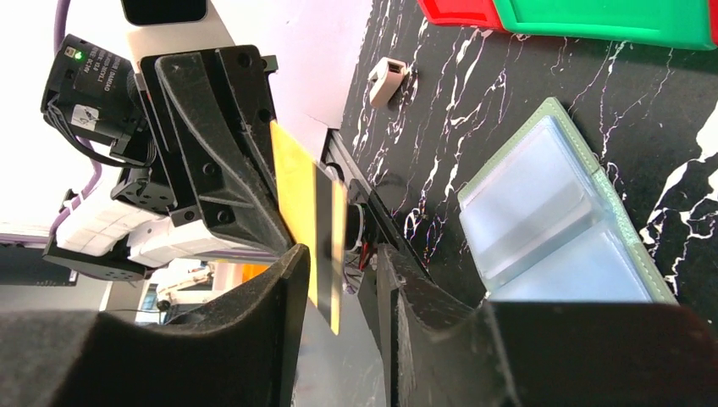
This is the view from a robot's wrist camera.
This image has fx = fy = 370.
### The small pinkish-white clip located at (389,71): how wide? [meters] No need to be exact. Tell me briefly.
To grasp the small pinkish-white clip located at (389,71), the gripper must open about 0.06 meters.

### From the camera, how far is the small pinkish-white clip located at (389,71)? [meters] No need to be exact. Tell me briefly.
Along the camera's viewing axis, the small pinkish-white clip located at (389,71) is 0.43 meters out.

